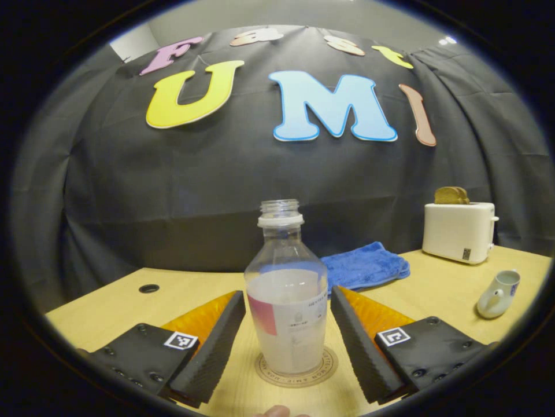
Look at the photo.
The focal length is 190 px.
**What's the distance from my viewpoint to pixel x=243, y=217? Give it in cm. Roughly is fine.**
~45 centimetres.

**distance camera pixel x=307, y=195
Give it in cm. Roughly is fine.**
~44 centimetres.

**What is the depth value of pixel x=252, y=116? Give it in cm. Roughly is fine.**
~43 centimetres.

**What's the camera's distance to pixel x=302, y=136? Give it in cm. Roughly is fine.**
~43 centimetres.

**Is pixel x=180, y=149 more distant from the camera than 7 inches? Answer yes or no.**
Yes.

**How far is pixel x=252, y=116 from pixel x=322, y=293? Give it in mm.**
~477 millimetres.

